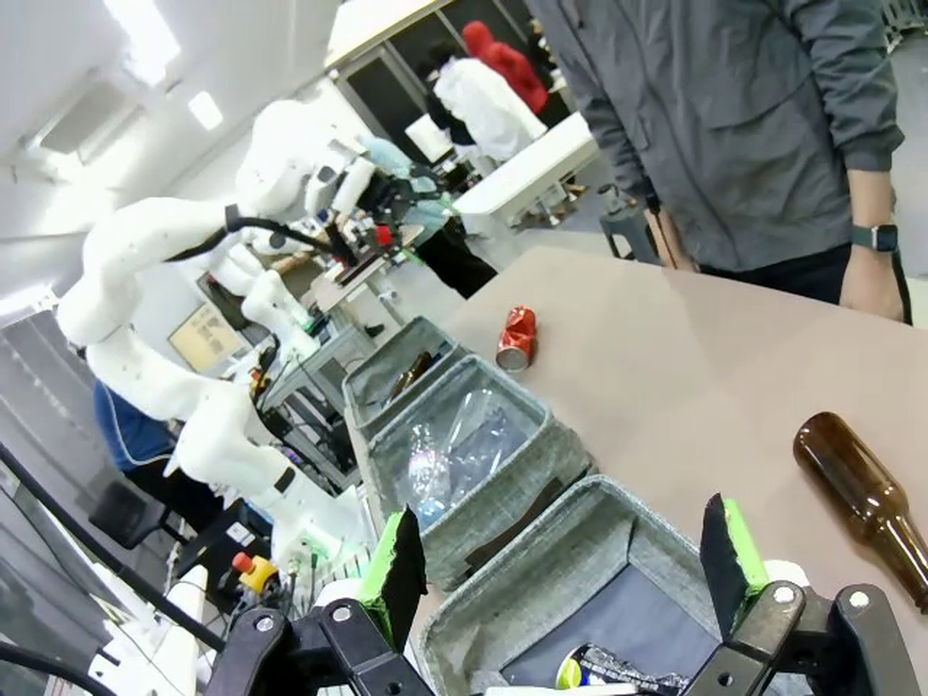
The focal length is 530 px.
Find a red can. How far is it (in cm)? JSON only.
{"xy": [516, 337], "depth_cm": 81.3}
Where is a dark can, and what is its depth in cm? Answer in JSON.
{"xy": [608, 673], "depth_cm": 31.9}
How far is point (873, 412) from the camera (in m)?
0.36
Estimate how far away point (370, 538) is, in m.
0.98
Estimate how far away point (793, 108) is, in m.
0.44
